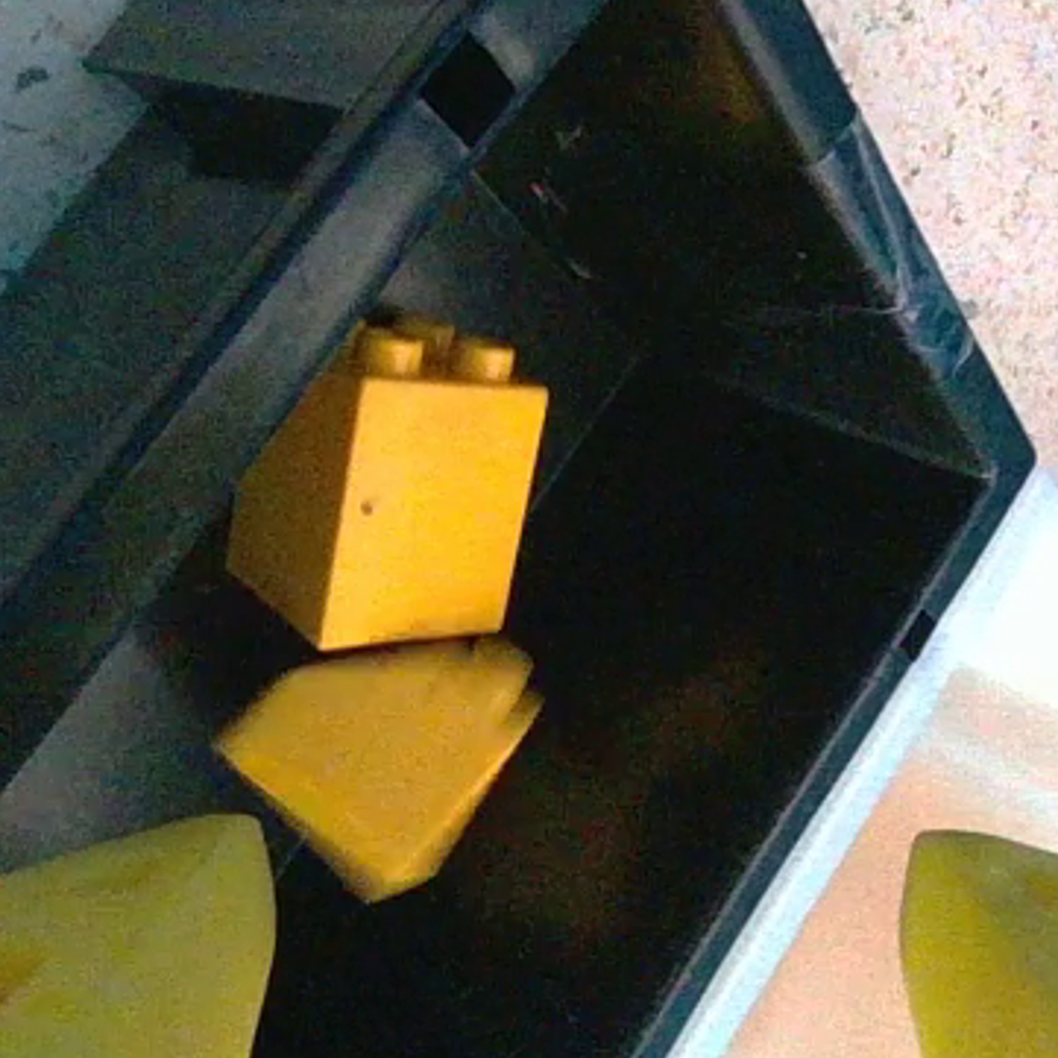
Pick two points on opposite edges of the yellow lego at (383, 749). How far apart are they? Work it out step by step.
Physical size ≈ 3.9 cm
Endpoints: (302, 828), (497, 642)
Size in pixels = √((497 - 302)² + (828 - 642)²) = 269 px
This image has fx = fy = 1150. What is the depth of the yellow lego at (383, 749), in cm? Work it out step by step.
Depth = focal length · physical size / size in pixels = 1150 · 3.9 / 269 = 16.7 cm
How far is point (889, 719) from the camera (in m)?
0.172
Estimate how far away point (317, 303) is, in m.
0.093
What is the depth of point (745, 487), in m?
0.194
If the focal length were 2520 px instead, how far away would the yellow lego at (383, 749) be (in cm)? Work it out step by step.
Depth = focal length · physical size / size in pixels = 2520 · 3.9 / 269 = 36.5 cm
